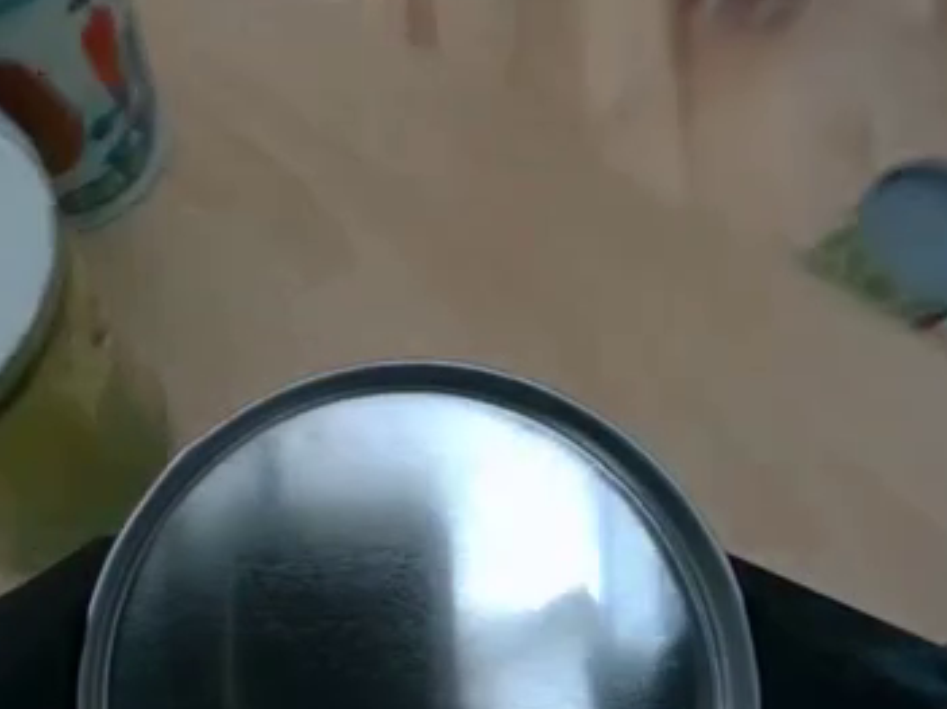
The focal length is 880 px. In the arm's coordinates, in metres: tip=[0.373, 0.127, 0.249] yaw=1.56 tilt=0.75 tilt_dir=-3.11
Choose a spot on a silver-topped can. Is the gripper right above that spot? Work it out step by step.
Silver-topped can: at (416, 653)
Spot straight below the gripper: (426, 592)
Gap right in the image ≈ -0.003 m
Gap up in the image ≈ -0.012 m
Image right, in the arm's axes = (cos(yaw), sin(yaw)) = (cos(1.56), sin(1.56)) = (0.011, 1.000)
Image up, in the arm's axes = (-sin(yaw), cos(yaw)) = (-1.000, 0.011)
Move = gap right * image right + gap up * image up = -0.003 * (0.011, 1.000) + (-0.012) * (-1.000, 0.011) = (0.012, -0.003) m
Target = tip + move = (0.373, 0.127) + (0.012, -0.003) = (0.385, 0.124) m
Length of the move = sqrt(0.012^2 + (-0.003)^2) = 0.012 m
Lined up (within 0.02 m)? 0.012 < 0.02, so yes
